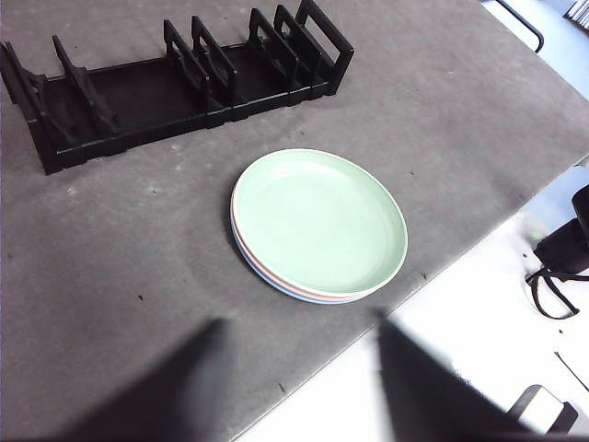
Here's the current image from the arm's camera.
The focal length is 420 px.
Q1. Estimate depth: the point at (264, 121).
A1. around 0.566 meters

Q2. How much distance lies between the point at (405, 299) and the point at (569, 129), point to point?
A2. around 0.534 meters

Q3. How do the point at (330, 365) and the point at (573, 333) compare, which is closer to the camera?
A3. the point at (330, 365)

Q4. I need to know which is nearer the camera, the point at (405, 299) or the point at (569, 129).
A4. the point at (405, 299)

